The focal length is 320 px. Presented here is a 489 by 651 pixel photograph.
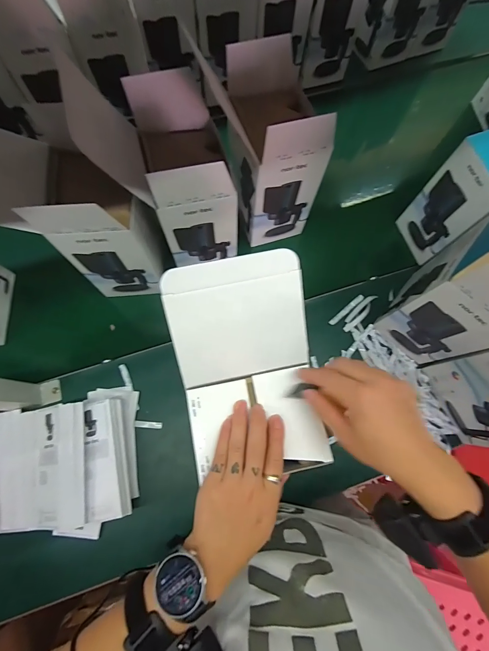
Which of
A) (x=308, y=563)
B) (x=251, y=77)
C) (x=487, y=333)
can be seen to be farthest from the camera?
(x=251, y=77)

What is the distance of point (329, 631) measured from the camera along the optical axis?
0.863 feet

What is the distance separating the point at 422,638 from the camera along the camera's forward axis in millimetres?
277

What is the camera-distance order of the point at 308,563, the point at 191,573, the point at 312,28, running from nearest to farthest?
the point at 191,573
the point at 308,563
the point at 312,28

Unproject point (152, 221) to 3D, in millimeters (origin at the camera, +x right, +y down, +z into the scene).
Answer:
(-144, -165, 504)

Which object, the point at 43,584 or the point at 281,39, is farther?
the point at 43,584

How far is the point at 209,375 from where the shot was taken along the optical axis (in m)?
0.36

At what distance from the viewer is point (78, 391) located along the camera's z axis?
0.59 meters

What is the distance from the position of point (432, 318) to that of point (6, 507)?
28.55 inches

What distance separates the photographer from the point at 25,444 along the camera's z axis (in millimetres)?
531

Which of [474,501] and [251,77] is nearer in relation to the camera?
[474,501]

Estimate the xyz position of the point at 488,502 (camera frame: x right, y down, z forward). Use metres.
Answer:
(0.205, 0.149, 0.269)

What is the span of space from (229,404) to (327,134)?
382mm

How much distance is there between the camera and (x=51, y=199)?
43.8 cm

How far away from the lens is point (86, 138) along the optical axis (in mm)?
341

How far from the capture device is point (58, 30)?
1.667 feet

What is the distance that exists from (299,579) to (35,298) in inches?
30.71

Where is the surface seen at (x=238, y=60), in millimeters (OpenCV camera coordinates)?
(-9, -376, 454)

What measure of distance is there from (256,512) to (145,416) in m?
0.34

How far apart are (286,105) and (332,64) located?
37.5 cm

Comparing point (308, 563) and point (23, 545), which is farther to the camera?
point (23, 545)

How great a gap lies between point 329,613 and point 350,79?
1.11m

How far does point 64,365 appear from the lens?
2.926ft
